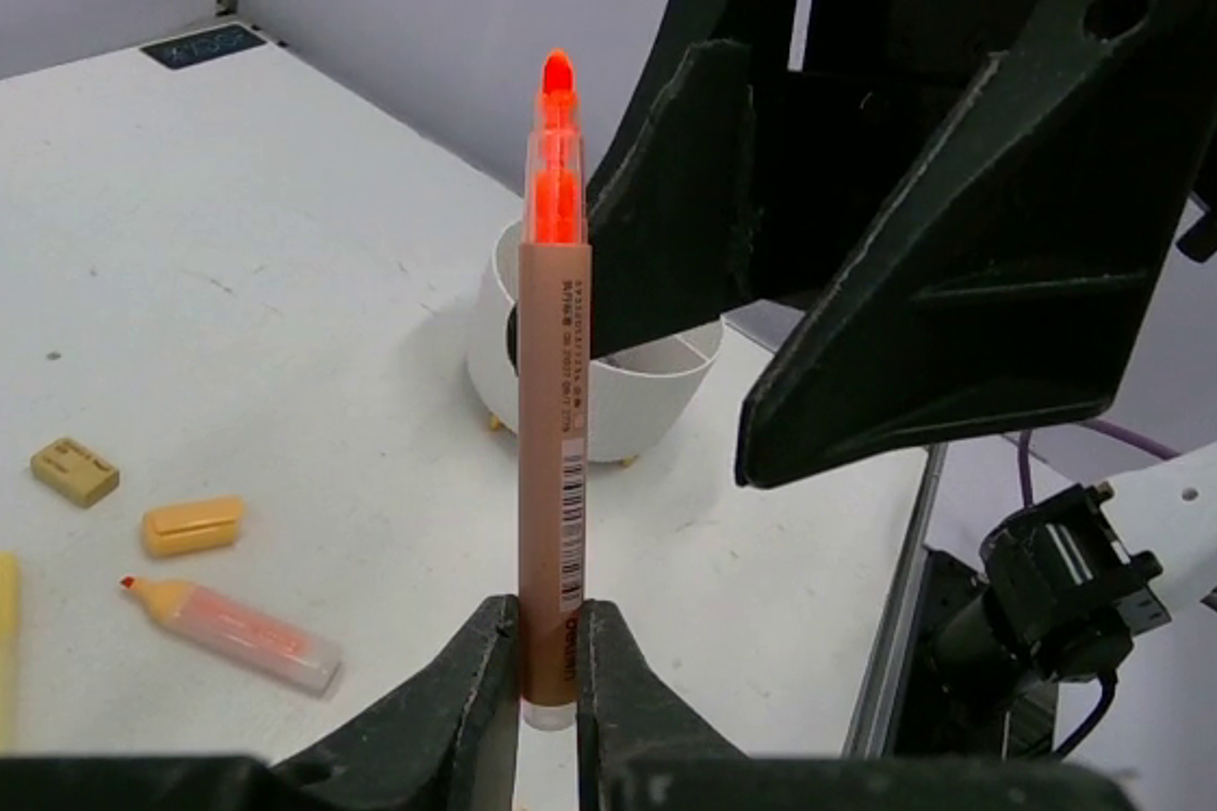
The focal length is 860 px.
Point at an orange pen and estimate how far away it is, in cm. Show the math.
Position in the image: (552, 261)
Opposite edges: (519, 389), (586, 389)
Apparent size = 586 - 519 = 67 px
True size ≈ 1.0 cm
Distance = focal length × true size / apparent size = 860 × 1.0 / 67 = 12.8 cm
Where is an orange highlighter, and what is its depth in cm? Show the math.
Position in the image: (187, 608)
Opposite edges: (122, 581), (335, 674)
Apparent size = √((335 - 122)² + (674 - 581)²) = 232 px
True size ≈ 10.5 cm
Distance = focal length × true size / apparent size = 860 × 10.5 / 232 = 38.9 cm
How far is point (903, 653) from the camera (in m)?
0.530
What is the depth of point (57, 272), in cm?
49.1
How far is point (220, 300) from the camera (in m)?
0.522
